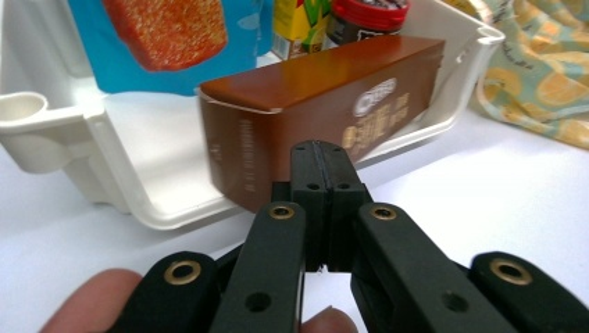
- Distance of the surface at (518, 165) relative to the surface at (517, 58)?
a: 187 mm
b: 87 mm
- b
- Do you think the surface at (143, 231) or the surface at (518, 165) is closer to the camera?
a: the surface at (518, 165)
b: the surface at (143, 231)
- b
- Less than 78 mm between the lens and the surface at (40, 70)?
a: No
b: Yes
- a
